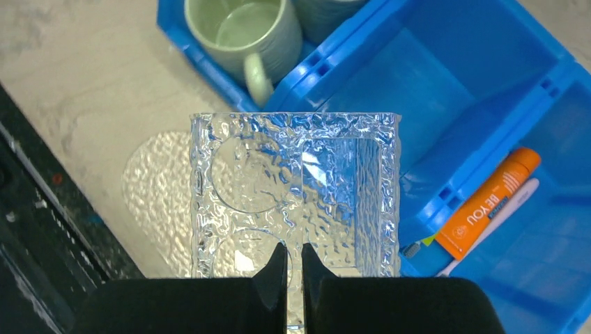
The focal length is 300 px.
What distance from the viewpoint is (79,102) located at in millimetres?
337

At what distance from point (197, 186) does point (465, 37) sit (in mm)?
314

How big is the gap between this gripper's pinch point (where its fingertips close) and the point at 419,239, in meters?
0.144

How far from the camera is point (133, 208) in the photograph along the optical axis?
0.332 meters

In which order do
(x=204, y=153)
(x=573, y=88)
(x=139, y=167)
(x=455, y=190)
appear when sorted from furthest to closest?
(x=139, y=167) > (x=573, y=88) > (x=455, y=190) > (x=204, y=153)

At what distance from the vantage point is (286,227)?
0.477ft

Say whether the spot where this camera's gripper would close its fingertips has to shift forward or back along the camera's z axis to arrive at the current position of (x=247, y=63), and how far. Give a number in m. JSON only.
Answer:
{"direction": "forward", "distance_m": 0.119}

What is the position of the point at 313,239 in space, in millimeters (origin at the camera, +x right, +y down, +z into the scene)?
(6, 34, 148)

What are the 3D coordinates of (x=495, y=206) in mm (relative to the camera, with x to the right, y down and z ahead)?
(218, 40, 334)

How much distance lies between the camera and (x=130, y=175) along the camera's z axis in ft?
1.098

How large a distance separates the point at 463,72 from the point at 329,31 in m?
0.164

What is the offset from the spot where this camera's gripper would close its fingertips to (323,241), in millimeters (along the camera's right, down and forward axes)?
(14, -1, 3)

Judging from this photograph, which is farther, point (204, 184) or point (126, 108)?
point (126, 108)

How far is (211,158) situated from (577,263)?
34.2 cm

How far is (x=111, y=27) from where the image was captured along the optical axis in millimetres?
346

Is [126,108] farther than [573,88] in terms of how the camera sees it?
Yes

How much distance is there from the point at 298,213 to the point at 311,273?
5.3cm

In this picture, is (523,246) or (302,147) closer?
(302,147)

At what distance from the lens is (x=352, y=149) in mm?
141

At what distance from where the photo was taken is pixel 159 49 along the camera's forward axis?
348 millimetres

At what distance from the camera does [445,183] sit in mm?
245

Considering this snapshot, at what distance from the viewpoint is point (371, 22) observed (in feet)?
0.819

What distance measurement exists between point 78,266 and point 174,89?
0.219 m

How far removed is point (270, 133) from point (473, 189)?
0.191 meters

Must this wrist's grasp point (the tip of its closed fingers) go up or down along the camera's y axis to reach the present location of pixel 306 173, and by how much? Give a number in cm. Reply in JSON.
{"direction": "up", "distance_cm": 3.5}

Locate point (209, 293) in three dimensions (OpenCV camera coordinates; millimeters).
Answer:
(-10, 13, 33)

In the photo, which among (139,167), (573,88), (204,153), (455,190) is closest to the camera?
(204,153)
